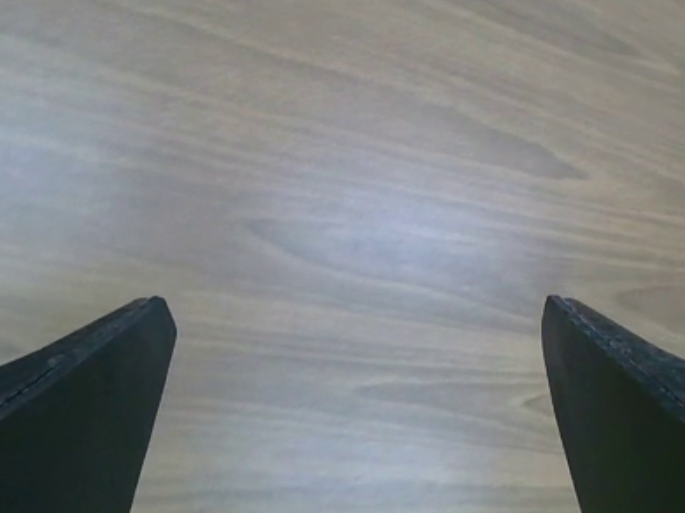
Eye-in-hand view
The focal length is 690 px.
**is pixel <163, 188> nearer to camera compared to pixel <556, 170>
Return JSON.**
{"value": true}

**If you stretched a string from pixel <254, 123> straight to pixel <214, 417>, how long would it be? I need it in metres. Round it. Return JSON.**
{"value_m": 0.13}

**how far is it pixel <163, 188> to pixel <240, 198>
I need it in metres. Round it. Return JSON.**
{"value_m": 0.03}

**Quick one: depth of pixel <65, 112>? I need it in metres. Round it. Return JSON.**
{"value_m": 0.28}

